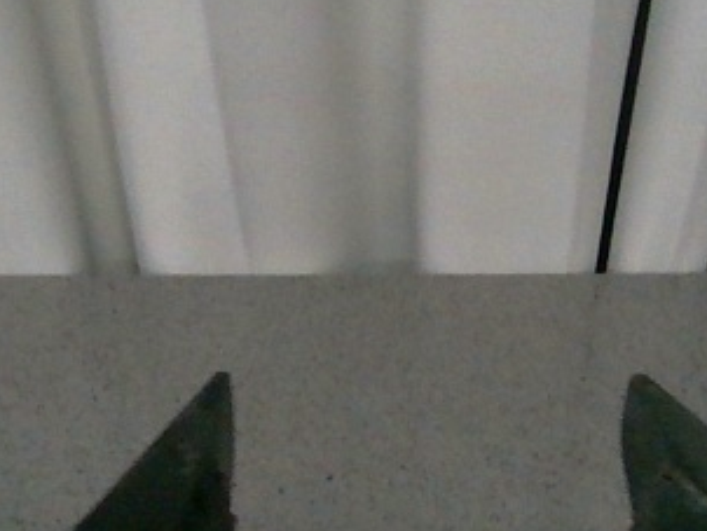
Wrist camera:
[request] Estimate the distance from the camera to point (45, 134).
[reply] Depth: 23.1 inches.
[request] Depth reading at point (452, 120)?
[reply] It's 22.2 inches away.
[request] Depth check: is point (254, 24) in front of point (57, 312) from the camera's point of view?
[reply] Yep
